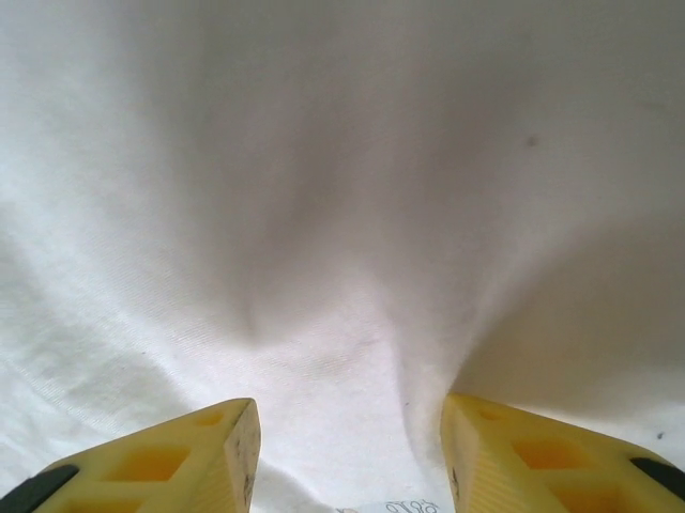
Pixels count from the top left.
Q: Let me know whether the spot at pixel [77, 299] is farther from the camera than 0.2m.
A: no
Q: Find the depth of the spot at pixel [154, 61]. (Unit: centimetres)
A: 6.7cm
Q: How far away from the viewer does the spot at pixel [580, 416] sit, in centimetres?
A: 9.2cm
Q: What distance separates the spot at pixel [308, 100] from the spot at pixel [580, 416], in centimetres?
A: 8.8cm
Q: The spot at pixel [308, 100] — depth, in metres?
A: 0.065m
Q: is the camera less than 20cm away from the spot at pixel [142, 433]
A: yes
